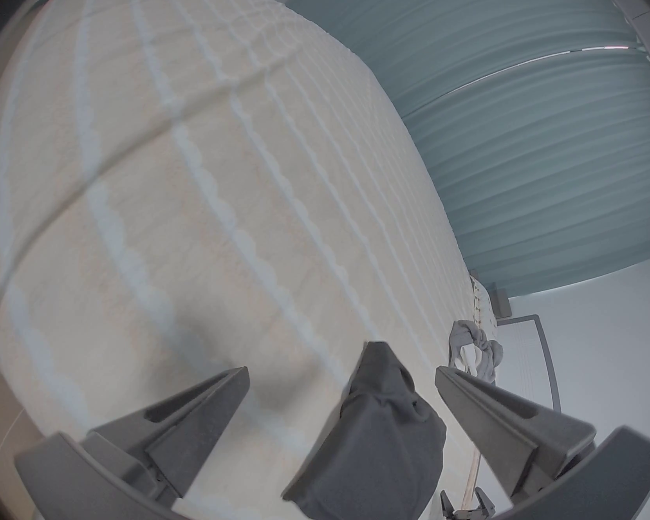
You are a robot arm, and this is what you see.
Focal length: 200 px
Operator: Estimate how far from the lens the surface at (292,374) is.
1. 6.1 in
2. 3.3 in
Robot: 1.
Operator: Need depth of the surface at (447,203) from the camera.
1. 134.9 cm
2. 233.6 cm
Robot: 1.
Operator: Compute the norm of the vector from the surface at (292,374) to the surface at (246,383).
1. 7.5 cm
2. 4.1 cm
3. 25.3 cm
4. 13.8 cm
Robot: 1.
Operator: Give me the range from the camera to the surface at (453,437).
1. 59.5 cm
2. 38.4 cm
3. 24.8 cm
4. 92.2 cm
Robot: 2.
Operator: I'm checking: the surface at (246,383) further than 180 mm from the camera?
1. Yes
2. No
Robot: 2.
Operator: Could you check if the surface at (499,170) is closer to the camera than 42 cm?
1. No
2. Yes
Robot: 1.
